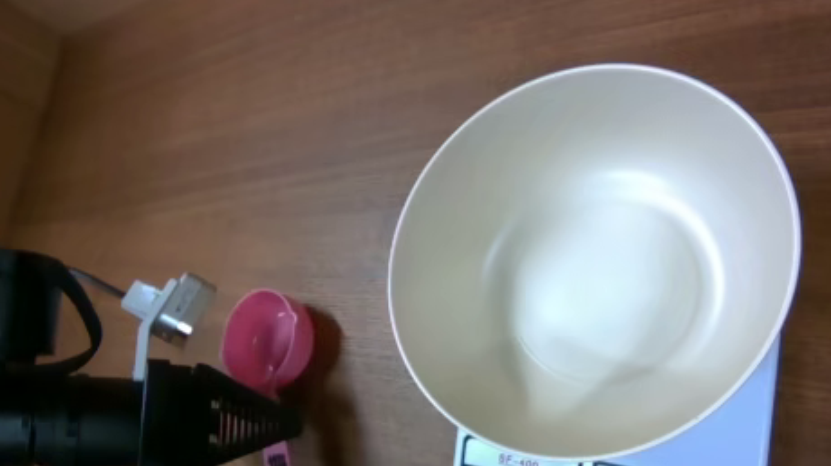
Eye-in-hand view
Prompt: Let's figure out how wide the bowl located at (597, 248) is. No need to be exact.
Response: 7 in

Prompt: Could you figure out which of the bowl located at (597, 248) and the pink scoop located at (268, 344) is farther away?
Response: The pink scoop

